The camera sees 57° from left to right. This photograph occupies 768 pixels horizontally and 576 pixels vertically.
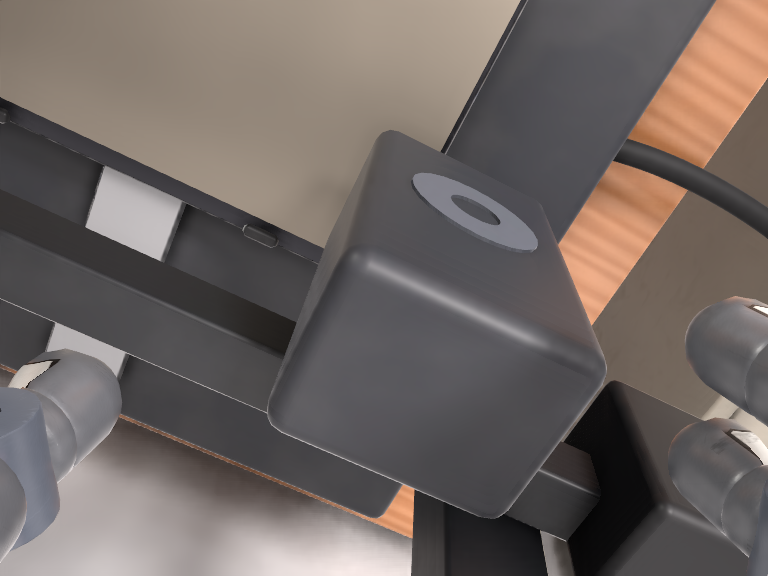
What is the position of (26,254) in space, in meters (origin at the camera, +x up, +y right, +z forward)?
(0.009, -0.096, 0.192)

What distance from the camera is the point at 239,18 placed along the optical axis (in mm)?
271

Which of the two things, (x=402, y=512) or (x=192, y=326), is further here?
(x=402, y=512)

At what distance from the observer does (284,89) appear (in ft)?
0.924

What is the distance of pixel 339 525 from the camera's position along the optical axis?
0.511 m

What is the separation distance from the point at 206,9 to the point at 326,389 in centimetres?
17.8

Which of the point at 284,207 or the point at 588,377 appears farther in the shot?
the point at 284,207

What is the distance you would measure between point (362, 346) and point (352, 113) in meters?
0.154

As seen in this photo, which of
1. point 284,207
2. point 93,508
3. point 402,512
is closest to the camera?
point 284,207

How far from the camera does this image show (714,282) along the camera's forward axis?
543mm

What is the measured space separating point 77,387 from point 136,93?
199 mm

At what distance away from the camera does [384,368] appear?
0.156 m

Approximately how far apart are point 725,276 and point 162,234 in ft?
1.341

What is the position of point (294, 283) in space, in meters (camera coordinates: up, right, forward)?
(0.002, -0.045, 0.358)

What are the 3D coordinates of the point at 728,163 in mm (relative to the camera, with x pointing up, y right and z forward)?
(105, 289, 600)

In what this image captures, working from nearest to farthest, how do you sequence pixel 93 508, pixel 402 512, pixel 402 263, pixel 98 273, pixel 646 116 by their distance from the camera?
pixel 402 263 → pixel 98 273 → pixel 646 116 → pixel 93 508 → pixel 402 512

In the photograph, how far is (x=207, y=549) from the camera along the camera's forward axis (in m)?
0.443

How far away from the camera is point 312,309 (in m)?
0.160

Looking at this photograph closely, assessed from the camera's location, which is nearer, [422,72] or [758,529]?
[758,529]

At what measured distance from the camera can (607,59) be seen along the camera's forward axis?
30.3cm

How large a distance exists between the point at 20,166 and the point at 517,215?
249 millimetres

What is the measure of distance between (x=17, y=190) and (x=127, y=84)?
0.338 feet

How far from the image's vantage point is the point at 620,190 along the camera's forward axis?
39.0cm
